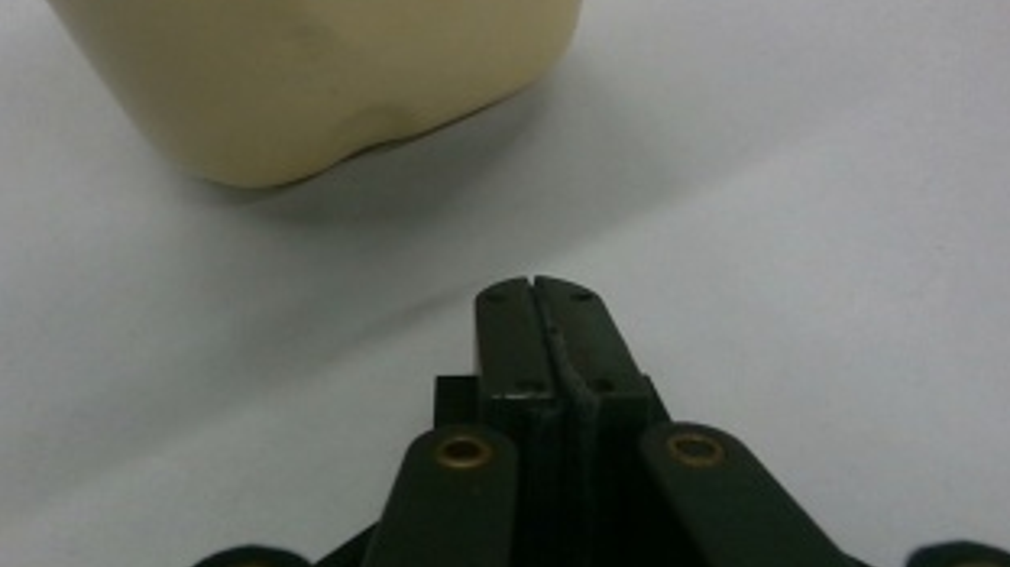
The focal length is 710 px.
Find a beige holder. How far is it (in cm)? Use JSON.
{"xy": [296, 27], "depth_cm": 9.1}
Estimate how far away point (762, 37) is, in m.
0.15
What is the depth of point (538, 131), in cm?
13.6
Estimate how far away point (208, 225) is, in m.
0.13
